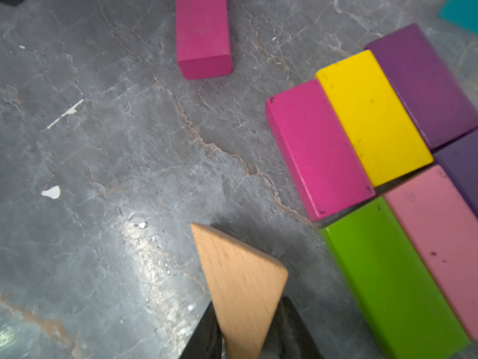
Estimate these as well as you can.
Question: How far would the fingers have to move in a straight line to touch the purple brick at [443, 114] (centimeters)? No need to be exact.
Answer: approximately 12 cm

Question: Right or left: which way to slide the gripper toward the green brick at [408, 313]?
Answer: right

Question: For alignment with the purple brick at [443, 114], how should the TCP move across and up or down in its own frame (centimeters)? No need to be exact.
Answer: right: 9 cm, up: 7 cm

